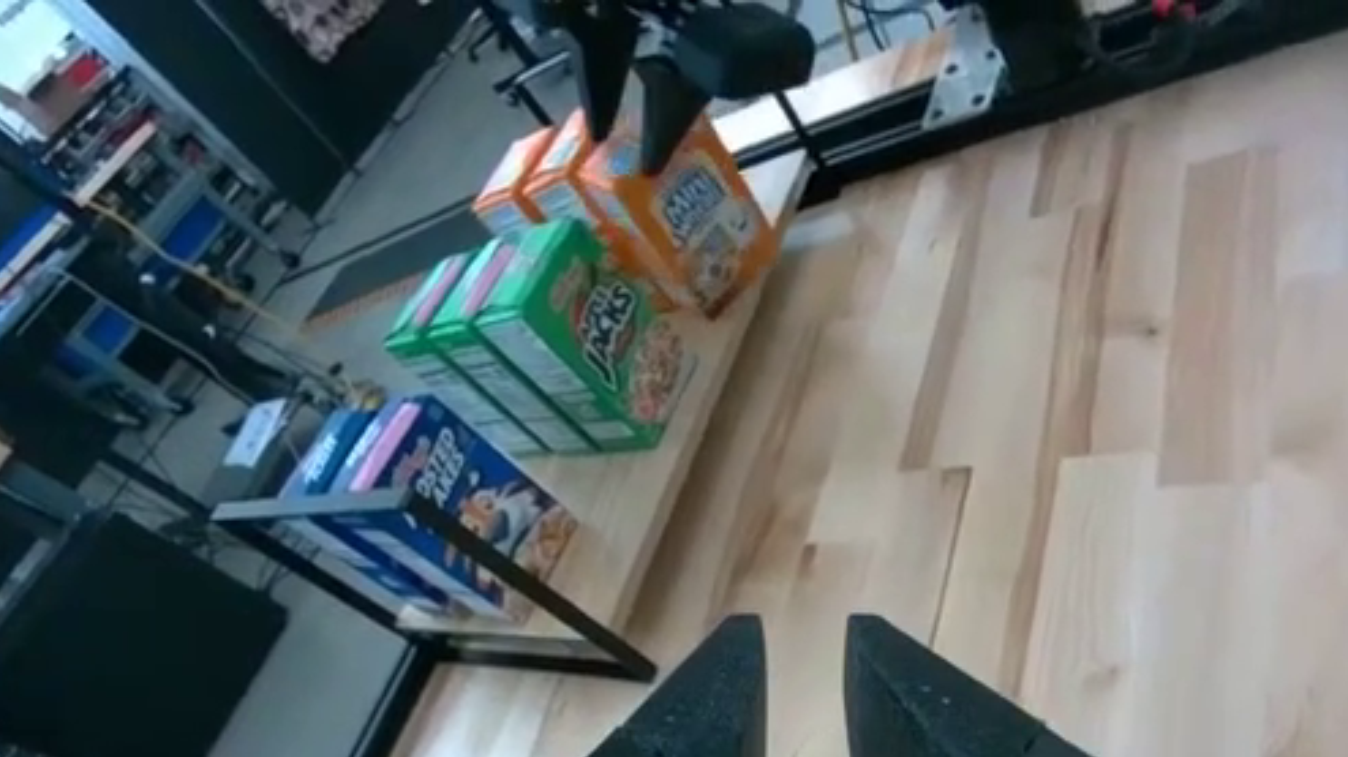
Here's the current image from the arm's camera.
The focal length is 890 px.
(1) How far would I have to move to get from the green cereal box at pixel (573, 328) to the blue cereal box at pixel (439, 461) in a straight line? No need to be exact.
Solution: 10 centimeters
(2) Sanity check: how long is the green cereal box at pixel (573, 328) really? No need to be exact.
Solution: 13 centimeters
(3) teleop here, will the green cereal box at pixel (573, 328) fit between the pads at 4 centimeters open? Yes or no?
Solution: No
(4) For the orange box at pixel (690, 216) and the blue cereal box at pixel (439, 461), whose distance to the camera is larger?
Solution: The orange box
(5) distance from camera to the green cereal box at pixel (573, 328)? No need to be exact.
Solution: 48 centimeters
